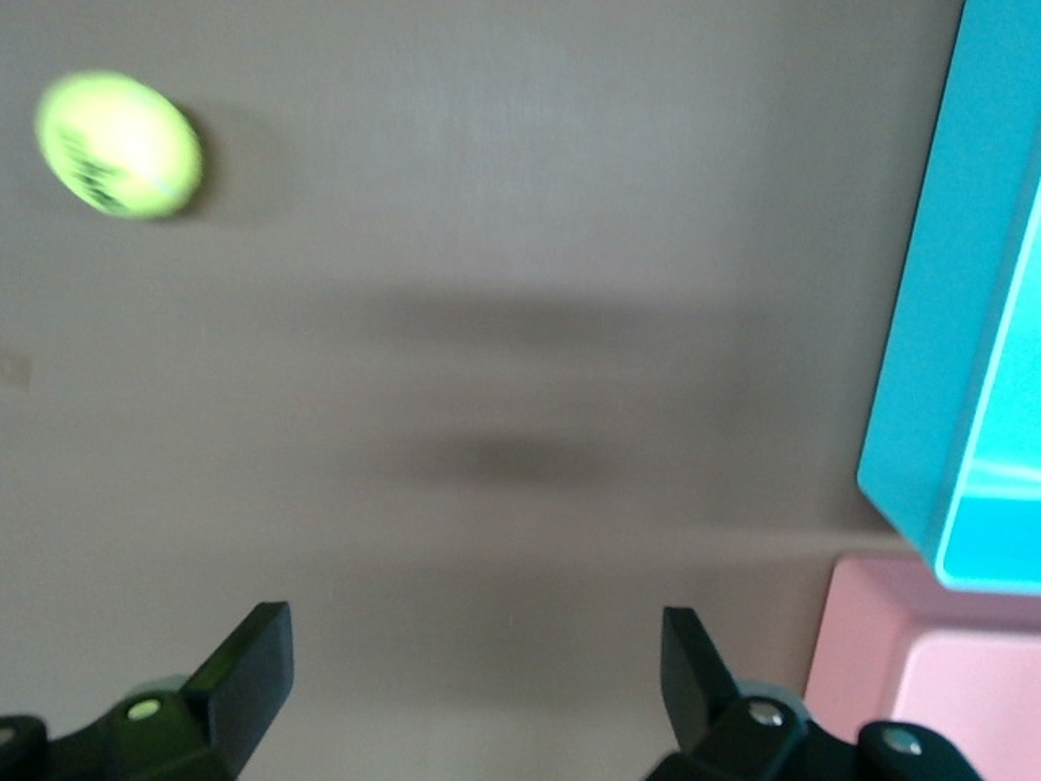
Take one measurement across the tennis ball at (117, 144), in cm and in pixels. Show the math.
True span: about 6.9 cm
Edges: (72, 191), (165, 97)
Span in pixels = sqrt((165 - 72)^2 + (191 - 97)^2) = 132 px
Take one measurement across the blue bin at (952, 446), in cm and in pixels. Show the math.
True span: about 28.7 cm
Edges: (949, 65), (949, 586)
Span in pixels = 586 - 65 = 521 px
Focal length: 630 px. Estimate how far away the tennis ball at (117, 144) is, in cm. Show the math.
Distance = focal length * true span / span in pixels = 630 * 6.9 / 132 = 32.9 cm
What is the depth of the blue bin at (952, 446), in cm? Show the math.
Distance = focal length * true span / span in pixels = 630 * 28.7 / 521 = 34.7 cm
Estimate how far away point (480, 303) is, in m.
0.385
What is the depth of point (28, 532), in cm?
42.1
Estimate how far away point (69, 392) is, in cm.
39.6
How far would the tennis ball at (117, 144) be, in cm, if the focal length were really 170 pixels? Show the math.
Distance = focal length * true span / span in pixels = 170 * 6.9 / 132 = 8.9 cm
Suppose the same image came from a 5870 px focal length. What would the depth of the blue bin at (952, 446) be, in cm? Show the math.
Distance = focal length * true span / span in pixels = 5870 * 28.7 / 521 = 323.4 cm
